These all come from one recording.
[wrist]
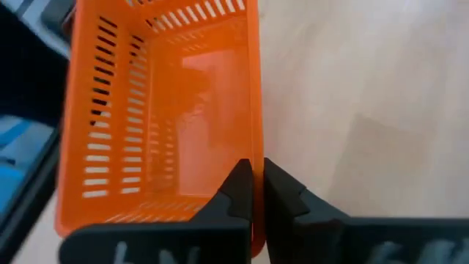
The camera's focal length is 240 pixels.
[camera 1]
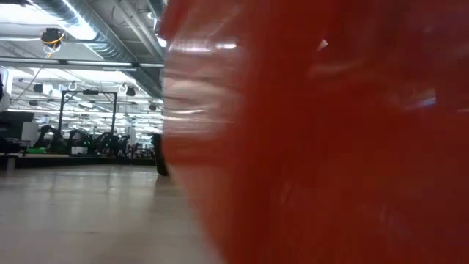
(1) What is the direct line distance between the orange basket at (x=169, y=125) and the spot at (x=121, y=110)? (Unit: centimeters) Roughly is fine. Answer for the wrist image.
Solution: 3
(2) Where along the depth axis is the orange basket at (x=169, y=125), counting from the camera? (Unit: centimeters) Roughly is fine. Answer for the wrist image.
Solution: 18
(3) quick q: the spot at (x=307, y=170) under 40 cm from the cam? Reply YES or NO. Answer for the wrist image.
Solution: YES
